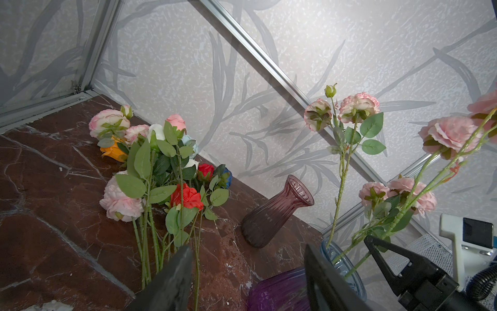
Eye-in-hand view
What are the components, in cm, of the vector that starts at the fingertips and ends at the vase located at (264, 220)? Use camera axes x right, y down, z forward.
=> [5.0, 12.4, 40.2]
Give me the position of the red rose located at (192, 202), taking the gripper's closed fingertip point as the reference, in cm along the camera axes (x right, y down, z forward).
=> [-12.0, 4.7, 28.8]
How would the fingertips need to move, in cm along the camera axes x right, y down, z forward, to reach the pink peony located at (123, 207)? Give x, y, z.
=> [-20.4, 3.1, 19.3]
